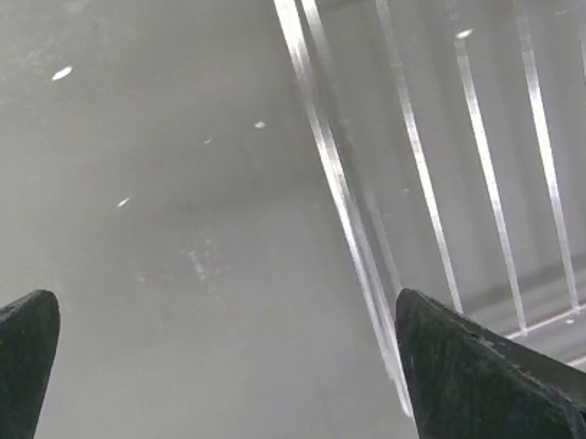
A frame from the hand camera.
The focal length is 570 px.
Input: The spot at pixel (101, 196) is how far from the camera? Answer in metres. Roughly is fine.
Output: 0.25 m.
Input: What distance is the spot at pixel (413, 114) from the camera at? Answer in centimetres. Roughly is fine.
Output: 28 cm.
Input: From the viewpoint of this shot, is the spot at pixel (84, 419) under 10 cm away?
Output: No.
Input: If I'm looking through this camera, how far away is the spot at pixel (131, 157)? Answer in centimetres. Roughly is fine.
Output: 25 cm.
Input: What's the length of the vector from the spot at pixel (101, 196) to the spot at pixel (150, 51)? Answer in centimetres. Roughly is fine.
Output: 7 cm.
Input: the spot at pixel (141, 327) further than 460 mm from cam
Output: No.
